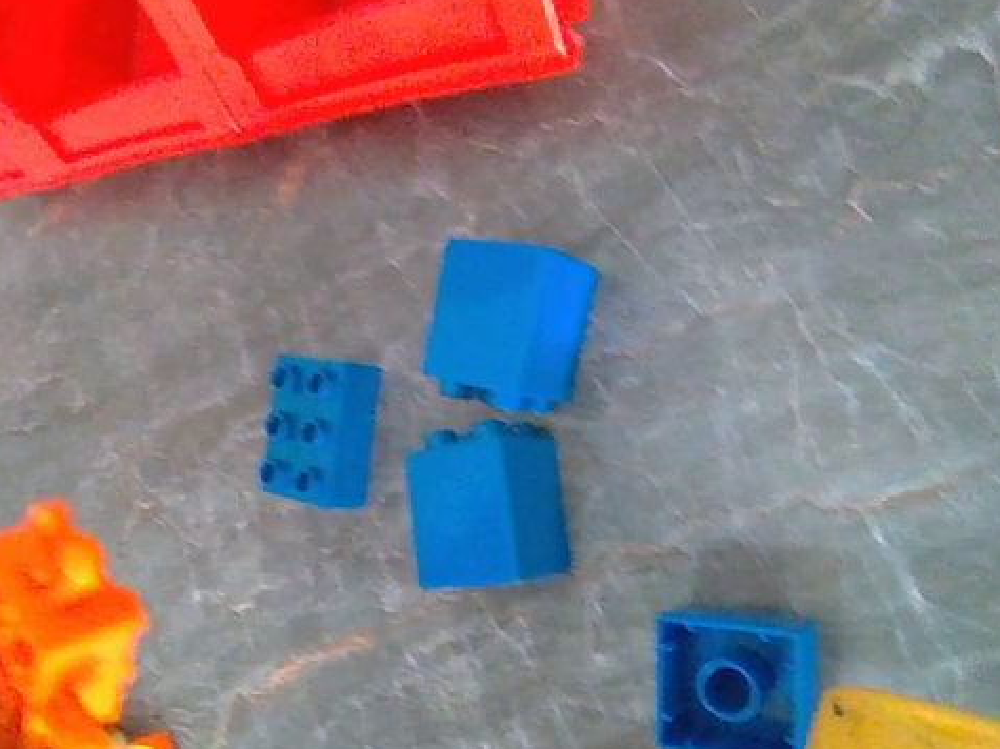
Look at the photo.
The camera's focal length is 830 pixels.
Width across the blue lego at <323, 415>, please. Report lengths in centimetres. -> Roughly 3.6 centimeters.
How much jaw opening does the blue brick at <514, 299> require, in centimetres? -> Roughly 4.2 centimeters.
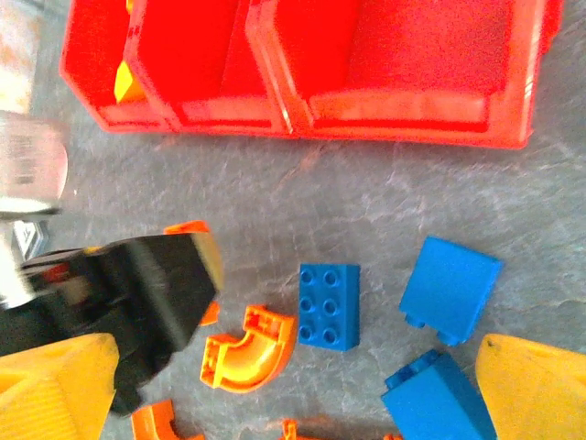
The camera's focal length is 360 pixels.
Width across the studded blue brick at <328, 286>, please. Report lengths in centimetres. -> Roughly 3.4 centimeters.
